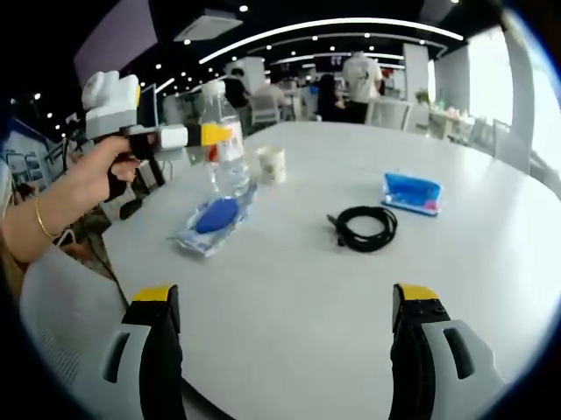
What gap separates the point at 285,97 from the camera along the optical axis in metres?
3.04

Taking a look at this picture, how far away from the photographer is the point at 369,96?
1.93 meters

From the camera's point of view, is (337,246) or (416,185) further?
(416,185)

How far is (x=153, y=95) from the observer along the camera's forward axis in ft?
1.54

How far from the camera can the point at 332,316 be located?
181 millimetres

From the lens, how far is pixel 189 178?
567mm

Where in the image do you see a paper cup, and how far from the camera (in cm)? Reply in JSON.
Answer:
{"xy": [271, 164], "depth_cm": 41.4}

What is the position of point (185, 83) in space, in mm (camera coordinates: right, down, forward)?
(-2809, -3507, 3877)

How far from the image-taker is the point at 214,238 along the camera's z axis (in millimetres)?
304

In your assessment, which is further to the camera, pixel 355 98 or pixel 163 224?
pixel 355 98

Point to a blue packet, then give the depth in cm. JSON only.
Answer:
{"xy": [412, 193], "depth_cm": 31.7}

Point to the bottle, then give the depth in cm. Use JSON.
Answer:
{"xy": [224, 144], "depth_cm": 22.1}

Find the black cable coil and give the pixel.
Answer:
(366, 228)

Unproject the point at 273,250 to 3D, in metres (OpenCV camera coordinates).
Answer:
(-0.016, 0.067, 0.278)

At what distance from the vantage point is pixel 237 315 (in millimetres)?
194

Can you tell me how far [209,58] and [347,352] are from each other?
594.0 cm

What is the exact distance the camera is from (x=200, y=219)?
35.1cm

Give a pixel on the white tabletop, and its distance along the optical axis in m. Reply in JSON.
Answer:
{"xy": [298, 297], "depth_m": 0.208}

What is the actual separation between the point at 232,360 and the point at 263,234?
0.20 m

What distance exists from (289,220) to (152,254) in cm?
28.2

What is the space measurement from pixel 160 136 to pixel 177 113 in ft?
17.99

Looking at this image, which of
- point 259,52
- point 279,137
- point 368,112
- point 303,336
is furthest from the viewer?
point 259,52
